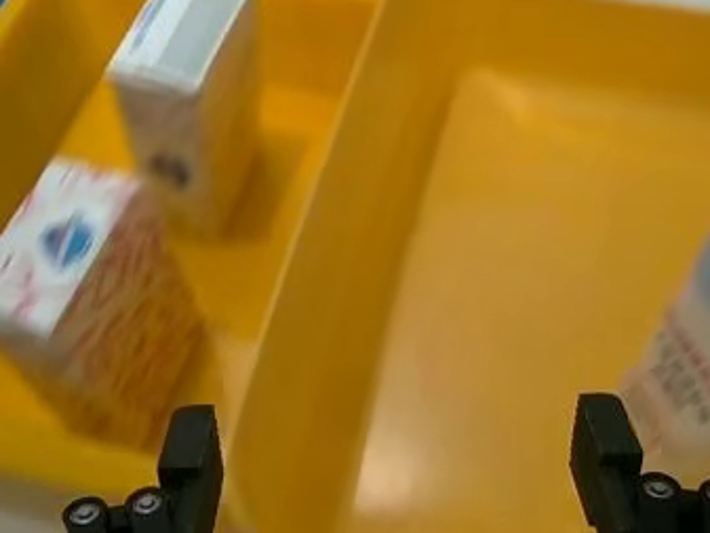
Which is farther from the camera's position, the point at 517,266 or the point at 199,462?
the point at 517,266

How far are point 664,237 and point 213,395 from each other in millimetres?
218

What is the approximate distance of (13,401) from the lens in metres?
0.344

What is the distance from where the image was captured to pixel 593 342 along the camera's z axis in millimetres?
358

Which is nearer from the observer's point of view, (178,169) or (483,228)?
(178,169)

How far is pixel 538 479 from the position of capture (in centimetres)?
32.6

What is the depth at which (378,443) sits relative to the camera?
1.093ft

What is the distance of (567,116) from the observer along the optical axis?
427 mm

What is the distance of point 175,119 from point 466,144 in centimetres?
16.0

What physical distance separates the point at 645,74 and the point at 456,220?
0.401 ft

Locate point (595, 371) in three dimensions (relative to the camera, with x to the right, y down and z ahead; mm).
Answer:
(103, 45, 351)

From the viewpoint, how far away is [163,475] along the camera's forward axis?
15.5 cm

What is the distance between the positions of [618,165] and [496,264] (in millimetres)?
86

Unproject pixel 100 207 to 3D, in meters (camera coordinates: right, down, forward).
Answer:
(-0.081, -0.018, 0.266)

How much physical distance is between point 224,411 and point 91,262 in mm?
108

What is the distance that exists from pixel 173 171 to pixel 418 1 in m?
0.124

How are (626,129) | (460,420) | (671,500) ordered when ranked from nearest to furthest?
(671,500), (460,420), (626,129)

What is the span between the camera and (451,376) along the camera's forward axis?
350mm

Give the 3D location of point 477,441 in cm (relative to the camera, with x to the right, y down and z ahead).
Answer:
(5.0, 7.2, 33.5)

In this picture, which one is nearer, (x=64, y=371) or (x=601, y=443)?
(x=601, y=443)

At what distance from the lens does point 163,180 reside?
34.8cm

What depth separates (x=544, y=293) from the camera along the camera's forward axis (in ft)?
1.220

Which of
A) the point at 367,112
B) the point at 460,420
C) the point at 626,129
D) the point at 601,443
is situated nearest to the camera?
the point at 601,443
